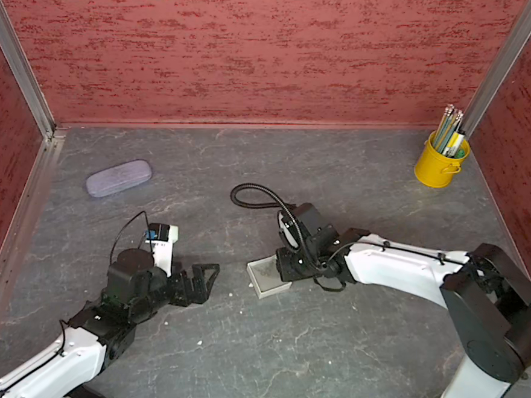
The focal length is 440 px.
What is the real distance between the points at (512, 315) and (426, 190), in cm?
63.9
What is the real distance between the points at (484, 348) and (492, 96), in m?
0.863
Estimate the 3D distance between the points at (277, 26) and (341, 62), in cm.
19.7
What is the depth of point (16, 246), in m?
1.023
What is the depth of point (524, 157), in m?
1.025
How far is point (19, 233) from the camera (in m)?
1.052
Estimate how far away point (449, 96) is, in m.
1.188
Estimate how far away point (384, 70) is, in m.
1.114
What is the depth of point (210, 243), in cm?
100.9
